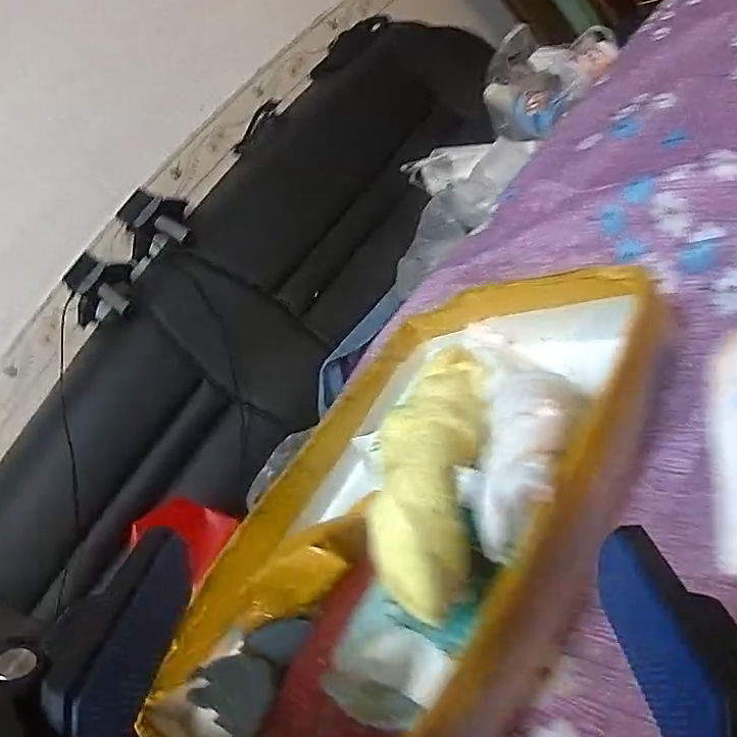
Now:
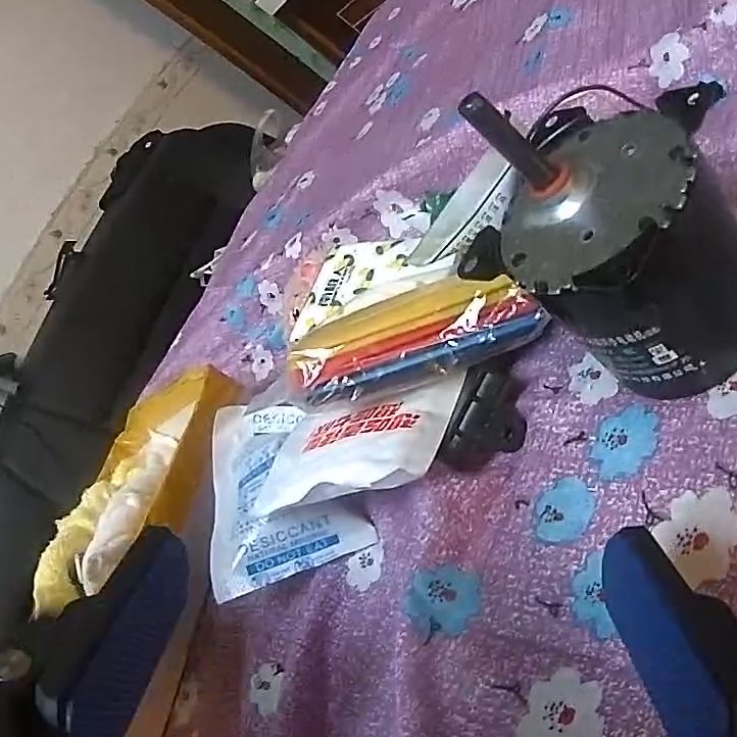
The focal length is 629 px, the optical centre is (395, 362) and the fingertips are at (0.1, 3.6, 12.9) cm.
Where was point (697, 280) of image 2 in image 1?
out of view
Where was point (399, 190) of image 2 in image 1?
out of view
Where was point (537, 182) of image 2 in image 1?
out of view
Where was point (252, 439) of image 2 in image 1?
out of view
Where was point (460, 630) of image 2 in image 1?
out of view
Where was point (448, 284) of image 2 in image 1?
out of view
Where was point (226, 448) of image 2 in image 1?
[726, 381]
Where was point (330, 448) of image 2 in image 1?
out of view
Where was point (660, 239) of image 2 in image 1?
out of view
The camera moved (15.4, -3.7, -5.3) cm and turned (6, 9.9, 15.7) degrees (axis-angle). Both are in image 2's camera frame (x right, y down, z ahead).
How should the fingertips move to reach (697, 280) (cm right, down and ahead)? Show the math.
Match in image 1: out of view, so can't triangulate
Depth ≈ 12.9 cm
Right of the camera ≈ 6.8 cm
Down from the camera ≈ -1.8 cm
From the fingertips = (right, down, depth) - fingertips = (6.8, -1.8, 12.9) - (0.1, 3.6, 12.9) = (6.7, -5.4, 0.0) cm
Would the fingertips close on that exact spot? no
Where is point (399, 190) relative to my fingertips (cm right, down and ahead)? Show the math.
Match in image 1: out of view, so can't triangulate
Depth ≈ 32.0 cm
Right of the camera ≈ 0.2 cm
Down from the camera ≈ -9.0 cm
From the fingertips = (right, down, depth) - fingertips = (0.2, -9.0, 32.0) - (0.1, 3.6, 12.9) = (0.1, -12.6, 19.1) cm
Would the fingertips close on that exact spot? no
